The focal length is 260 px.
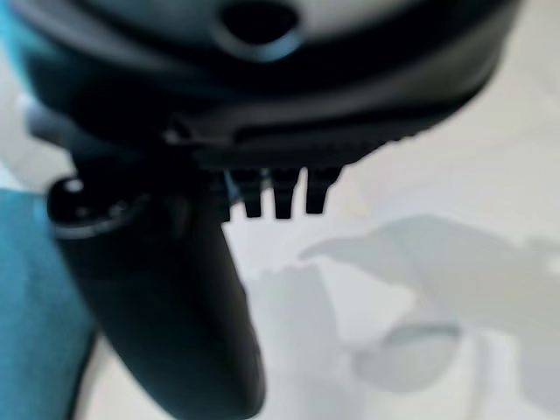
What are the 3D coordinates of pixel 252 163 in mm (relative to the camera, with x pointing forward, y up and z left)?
(70, 15, 7)

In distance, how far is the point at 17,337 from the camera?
0.301 m

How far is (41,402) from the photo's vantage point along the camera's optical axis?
29.1cm

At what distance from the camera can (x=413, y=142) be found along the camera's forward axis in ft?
0.994

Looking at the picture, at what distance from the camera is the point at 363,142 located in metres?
0.068

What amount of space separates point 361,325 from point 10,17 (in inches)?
10.55

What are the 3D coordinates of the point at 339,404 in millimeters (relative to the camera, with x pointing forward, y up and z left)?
(224, -158, -50)

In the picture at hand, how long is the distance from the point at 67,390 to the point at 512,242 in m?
0.490

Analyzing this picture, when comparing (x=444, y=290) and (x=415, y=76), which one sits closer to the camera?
(x=415, y=76)

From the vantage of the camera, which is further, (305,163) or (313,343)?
(313,343)

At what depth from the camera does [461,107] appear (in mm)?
62

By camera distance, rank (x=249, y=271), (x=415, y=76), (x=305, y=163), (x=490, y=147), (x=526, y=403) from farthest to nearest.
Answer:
(x=249, y=271), (x=490, y=147), (x=526, y=403), (x=305, y=163), (x=415, y=76)

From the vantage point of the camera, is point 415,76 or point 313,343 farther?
point 313,343

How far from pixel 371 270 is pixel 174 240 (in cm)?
23.4

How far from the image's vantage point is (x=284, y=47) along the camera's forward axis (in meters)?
0.045

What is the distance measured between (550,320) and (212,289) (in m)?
0.241

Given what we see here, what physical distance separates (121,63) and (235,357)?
0.092 metres

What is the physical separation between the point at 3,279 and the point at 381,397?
44.7 centimetres

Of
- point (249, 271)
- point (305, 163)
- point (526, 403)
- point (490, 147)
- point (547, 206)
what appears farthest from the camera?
point (249, 271)

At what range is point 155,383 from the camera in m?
0.085

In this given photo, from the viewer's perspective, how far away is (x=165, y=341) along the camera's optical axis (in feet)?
0.245

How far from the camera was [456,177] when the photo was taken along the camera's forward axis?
26.0 centimetres

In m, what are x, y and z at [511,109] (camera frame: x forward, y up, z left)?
(0.263, 0.109, -0.232)
